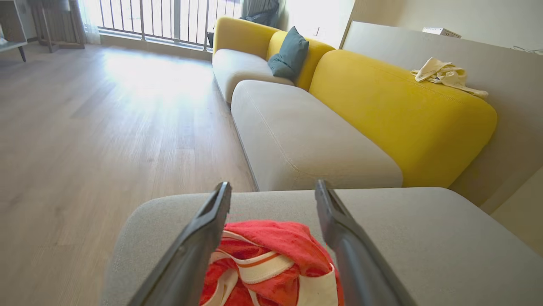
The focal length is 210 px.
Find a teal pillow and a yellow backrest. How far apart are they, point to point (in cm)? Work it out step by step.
Teal pillow: pixel (288, 55), depth ~ 166.4 cm
Yellow backrest: pixel (394, 106), depth ~ 93.6 cm
Difference across the image ~ 69.9 cm
Depth difference = 166.4 - 93.6 = 72.8 cm
Straight-line distance = sqrt(difference across the image**2 + depth difference**2) = sqrt(69.9**2 + 72.8**2) = 100.9 cm
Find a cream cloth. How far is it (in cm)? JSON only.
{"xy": [443, 74], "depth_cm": 87.5}
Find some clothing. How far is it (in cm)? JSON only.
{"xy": [271, 259], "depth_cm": 23.1}
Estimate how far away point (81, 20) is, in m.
2.285
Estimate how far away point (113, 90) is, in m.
1.635
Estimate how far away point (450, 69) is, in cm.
86.0
